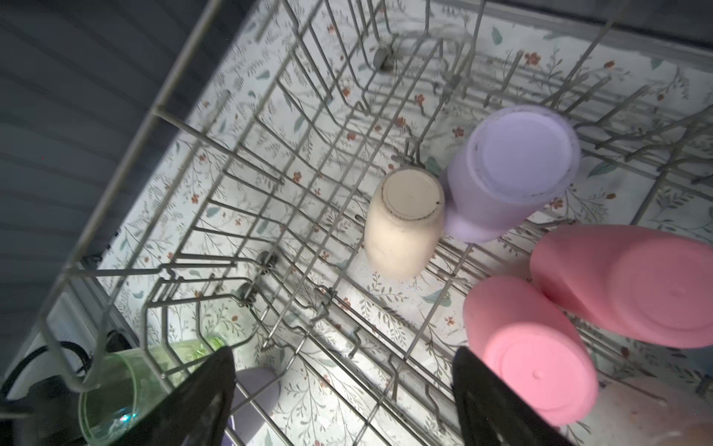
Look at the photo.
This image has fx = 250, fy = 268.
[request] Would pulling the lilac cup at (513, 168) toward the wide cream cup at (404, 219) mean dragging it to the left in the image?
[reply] yes
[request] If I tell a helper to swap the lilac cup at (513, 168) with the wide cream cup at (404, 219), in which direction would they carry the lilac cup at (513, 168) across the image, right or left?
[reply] left
